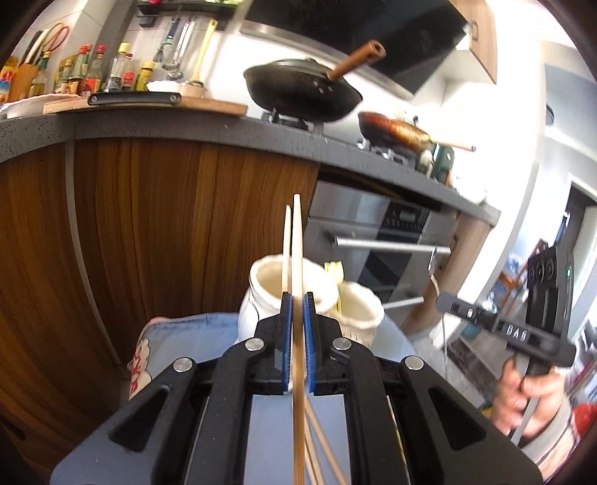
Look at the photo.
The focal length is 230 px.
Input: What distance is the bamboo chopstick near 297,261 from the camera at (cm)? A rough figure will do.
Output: About 14 cm.
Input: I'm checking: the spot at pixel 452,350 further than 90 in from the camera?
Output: No.
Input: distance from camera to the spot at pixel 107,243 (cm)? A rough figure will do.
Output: About 33 cm.
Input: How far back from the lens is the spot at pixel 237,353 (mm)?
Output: About 74 mm.
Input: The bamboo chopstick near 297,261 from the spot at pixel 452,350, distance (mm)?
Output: About 1560 mm.
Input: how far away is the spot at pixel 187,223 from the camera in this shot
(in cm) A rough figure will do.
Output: About 38 cm.
